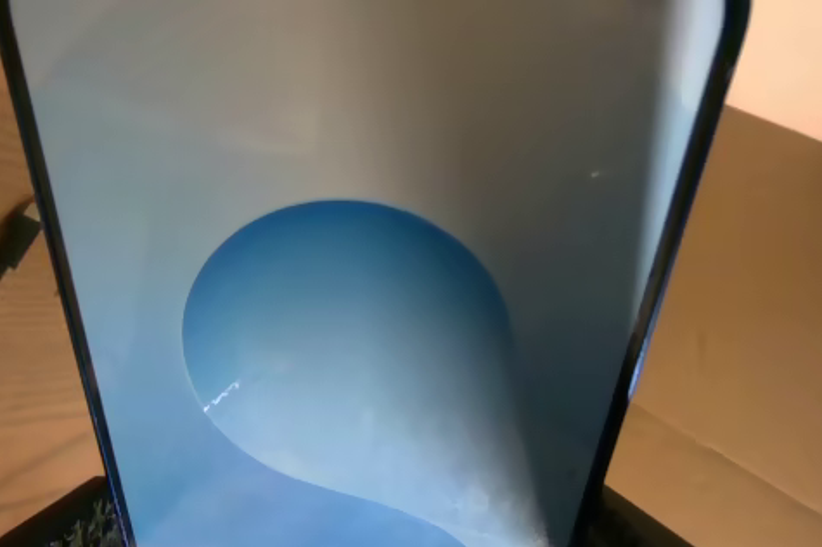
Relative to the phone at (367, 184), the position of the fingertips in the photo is lower.
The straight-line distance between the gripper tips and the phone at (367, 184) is 0.057 metres.
